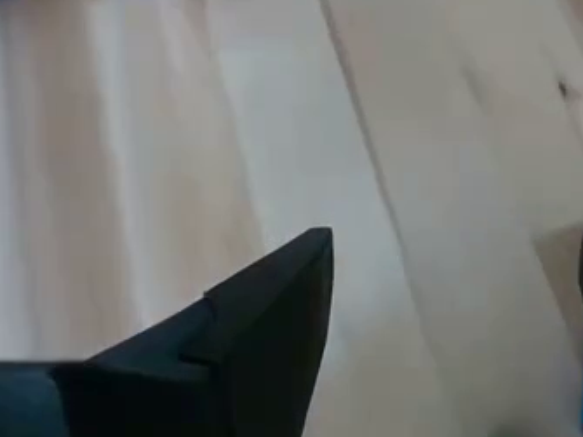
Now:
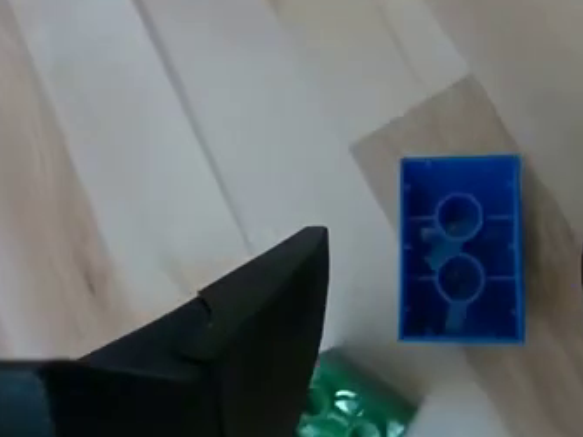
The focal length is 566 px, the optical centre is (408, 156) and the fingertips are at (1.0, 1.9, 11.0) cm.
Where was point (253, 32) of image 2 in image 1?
[451, 113]
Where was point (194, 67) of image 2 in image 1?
[388, 131]
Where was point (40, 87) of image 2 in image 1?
[227, 108]
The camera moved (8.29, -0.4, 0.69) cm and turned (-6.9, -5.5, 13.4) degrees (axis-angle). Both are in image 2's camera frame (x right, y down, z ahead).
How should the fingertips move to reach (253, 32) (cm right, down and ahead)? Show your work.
Same point in image 1: (451, 113)
Lens distortion: small
With the camera's turn undone = (451, 113) rotated by (6.9, 5.5, -13.4) degrees = (487, 28)
Shift in x = 487 − 253 = 234 px
Pixels from centre = 487 − 408 = 79 px
Depth = (focal length × move right − pixels from centre × move ahead) / shift = (566 × 8.29 − 79 × 0.69) / 234 = (4692.14 − 54.51) / 234 = 4637.63 / 234 = 19.8 cm
Right of the camera = (x − centre x) × depth / focal length = (253 − 408) × 19.8 / 566 = -5.4 cm
Down from the camera = (y − centre y) × depth / focal length = (32 − 156) × 19.8 / 566 = -4.3 cm
Offset = (right, down, depth) − fingertips = (-5.4, -4.3, 19.8) − (1.0, 1.9, 11.0) = (-6.4, -6.2, 8.8) cm
Between the fingers? no
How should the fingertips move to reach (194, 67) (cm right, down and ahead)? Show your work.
Same point in image 1: (388, 131)
Lens distortion: small
With the camera's turn undone = (388, 131) rotated by (6.9, 5.5, -13.4) degrees = (429, 62)
Shift in x = 429 − 194 = 235 px
Pixels from centre = 429 − 408 = 21 px
Depth = (focal length × move right − pixels from centre × move ahead) / shift = (566 × 8.29 − 21 × 0.69) / 235 = (4692.14 − 14.49) / 235 = 4677.65 / 235 = 19.9 cm
Right of the camera = (x − centre x) × depth / focal length = (194 − 408) × 19.9 / 566 = -7.5 cm
Down from the camera = (y − centre y) × depth / focal length = (67 − 156) × 19.9 / 566 = -3.1 cm
Offset = (right, down, depth) − fingertips = (-7.5, -3.1, 19.9) − (1.0, 1.9, 11.0) = (-8.5, -5.0, 8.9) cm
Between the fingers? no
